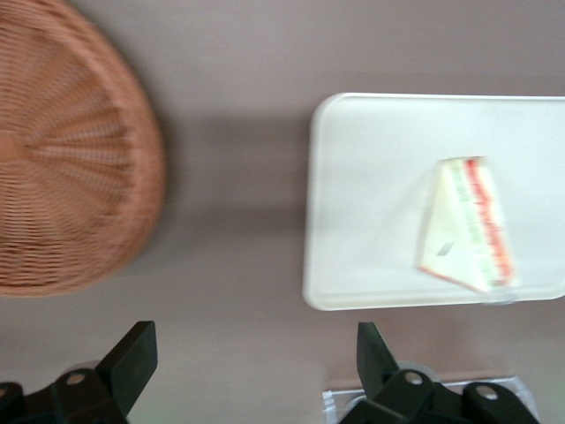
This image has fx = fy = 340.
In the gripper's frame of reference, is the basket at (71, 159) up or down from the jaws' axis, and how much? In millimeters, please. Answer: Shift 79 mm up.
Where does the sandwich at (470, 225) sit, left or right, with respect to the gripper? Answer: My answer: right.
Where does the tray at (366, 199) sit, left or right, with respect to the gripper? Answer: My answer: right.
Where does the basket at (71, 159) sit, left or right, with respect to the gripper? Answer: My answer: left.
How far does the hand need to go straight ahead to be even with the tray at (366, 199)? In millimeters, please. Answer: The tray at (366, 199): 238 mm.
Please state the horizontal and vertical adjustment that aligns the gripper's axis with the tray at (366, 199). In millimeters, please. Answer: Shift 108 mm right and 33 mm up.
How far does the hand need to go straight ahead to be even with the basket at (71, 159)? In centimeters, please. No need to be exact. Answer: About 19 cm along the axis.
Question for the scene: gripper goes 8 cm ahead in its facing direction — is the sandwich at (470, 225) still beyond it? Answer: yes
